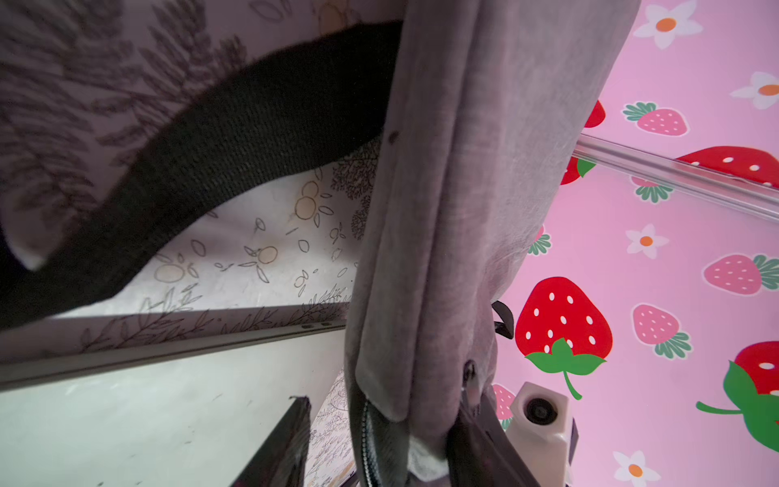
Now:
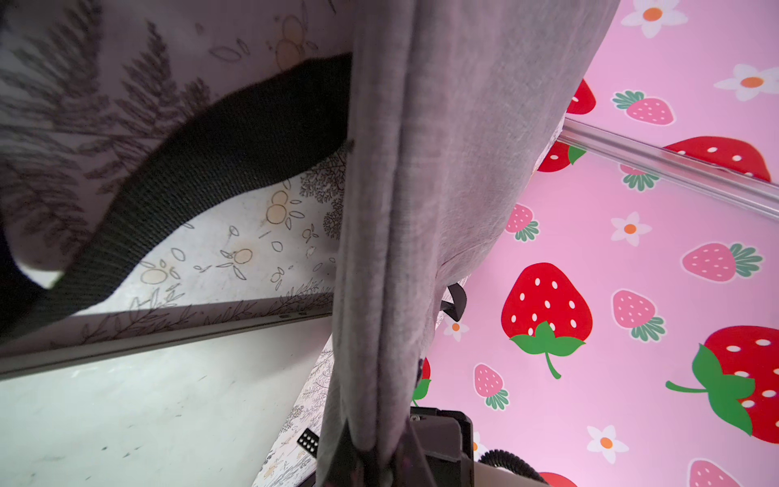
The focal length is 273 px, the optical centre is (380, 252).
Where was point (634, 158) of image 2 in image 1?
[646, 169]
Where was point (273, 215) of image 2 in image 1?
[302, 209]
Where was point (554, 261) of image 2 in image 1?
[568, 275]
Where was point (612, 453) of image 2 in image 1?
[642, 481]
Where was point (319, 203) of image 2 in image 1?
[349, 199]
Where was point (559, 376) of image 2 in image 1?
[579, 397]
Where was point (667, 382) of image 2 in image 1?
[697, 403]
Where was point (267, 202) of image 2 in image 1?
[297, 193]
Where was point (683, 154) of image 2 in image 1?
[697, 164]
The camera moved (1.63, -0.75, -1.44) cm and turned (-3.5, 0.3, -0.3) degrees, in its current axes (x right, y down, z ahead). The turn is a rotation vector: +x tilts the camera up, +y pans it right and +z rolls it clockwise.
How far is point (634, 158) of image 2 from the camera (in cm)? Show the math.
Match in image 1: (646, 169)
Lens distortion: small
Without the rotation = (646, 169) rotated by (3.5, -0.3, 0.3) degrees = (649, 152)
Parallax in x = 649 - 634 = 15 px
Pixels from centre = 649 - 380 = 269 px
Depth = (focal length × move right - pixels from centre × move ahead) / parallax = (273 × 1.63 - 269 × (-1.44)) / 15 = (444.99 - (-387.36)) / 15 = 832.35 / 15 = 55.5 cm
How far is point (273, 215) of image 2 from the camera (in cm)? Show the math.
Match in image 1: (302, 209)
Lens distortion: small
Without the rotation = (302, 209) rotated by (3.5, -0.3, 0.3) degrees = (300, 191)
Parallax in x = 300 - 273 = 27 px
Pixels from centre = 300 - 380 = -80 px
Depth = (focal length × move right - pixels from centre × move ahead) / parallax = (273 × 1.63 - (-80) × (-1.44)) / 27 = (444.99 - 115.2) / 27 = 329.79 / 27 = 12.2 cm
